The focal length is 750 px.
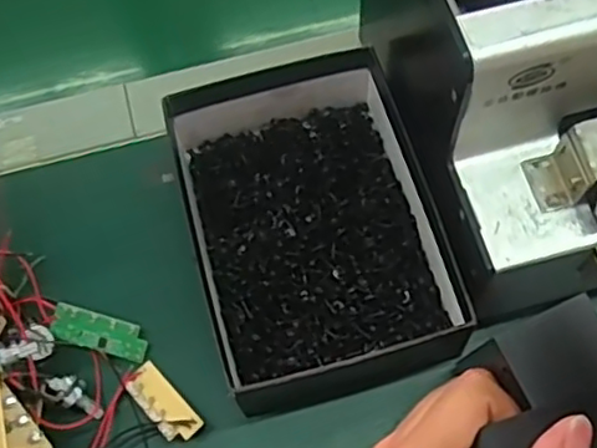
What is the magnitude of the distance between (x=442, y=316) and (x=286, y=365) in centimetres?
8.0

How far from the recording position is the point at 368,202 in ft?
1.29

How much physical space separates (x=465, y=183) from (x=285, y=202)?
11.4 cm

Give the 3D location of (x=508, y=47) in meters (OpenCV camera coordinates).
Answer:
(0.076, -0.063, 0.269)

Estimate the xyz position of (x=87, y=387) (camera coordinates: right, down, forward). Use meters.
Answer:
(-0.102, 0.079, 0.365)

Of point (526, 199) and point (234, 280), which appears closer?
point (526, 199)

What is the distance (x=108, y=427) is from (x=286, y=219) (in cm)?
13.7

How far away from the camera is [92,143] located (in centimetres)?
43.5

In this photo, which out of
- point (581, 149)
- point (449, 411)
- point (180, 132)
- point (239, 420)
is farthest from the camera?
point (180, 132)

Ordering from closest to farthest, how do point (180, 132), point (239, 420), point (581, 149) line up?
point (581, 149) < point (239, 420) < point (180, 132)

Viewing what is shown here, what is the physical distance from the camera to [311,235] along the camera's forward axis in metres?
0.39

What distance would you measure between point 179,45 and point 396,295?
0.69 metres

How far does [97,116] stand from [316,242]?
6.18 inches

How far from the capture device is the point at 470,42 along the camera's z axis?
26.9 cm

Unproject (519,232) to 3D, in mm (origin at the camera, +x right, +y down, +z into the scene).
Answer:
(92, 3, 309)

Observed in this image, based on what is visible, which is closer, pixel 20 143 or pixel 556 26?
pixel 556 26

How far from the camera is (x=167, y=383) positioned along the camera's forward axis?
36.7 cm

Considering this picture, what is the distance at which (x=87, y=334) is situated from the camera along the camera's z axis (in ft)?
1.23

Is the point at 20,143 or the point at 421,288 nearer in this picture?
the point at 421,288

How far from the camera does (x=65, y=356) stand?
364 mm

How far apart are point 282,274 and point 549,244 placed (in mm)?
132

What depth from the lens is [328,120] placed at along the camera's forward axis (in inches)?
16.47

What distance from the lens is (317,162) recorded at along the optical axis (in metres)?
0.40
